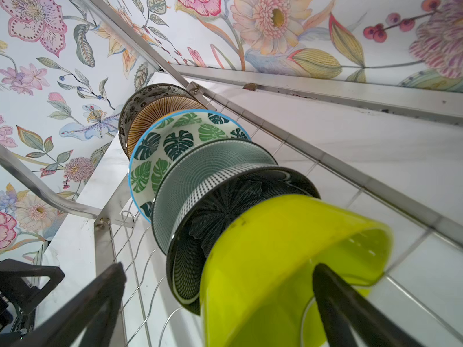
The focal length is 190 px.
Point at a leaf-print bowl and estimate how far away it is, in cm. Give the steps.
Pixel: (154, 151)
Endpoints: (130, 188), (222, 114)
Span in the image = sqrt((222 - 130)^2 + (188 - 114)^2) = 118 px
Physical span: about 10.7 cm
Depth = focal length * physical span / span in the image = 190 * 10.7 / 118 = 17.2 cm
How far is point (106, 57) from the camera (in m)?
0.611
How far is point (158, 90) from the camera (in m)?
0.224
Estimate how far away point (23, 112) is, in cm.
55.8
